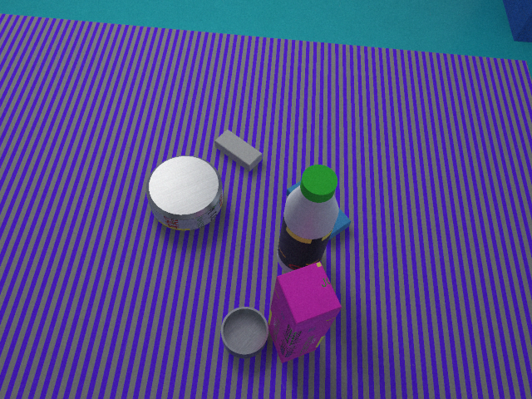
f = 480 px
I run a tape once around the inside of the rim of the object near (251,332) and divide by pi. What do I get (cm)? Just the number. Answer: 4
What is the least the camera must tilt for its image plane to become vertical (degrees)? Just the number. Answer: 60
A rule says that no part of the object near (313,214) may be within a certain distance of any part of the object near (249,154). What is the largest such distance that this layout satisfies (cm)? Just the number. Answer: 10
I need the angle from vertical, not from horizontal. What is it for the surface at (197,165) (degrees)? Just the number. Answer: 90
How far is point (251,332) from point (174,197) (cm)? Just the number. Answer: 17
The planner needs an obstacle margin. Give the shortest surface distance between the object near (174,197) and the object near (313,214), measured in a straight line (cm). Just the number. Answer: 8
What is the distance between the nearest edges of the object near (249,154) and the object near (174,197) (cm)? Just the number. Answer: 4
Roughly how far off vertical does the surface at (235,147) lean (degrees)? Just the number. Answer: 90
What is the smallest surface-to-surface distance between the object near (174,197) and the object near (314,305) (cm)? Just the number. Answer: 13
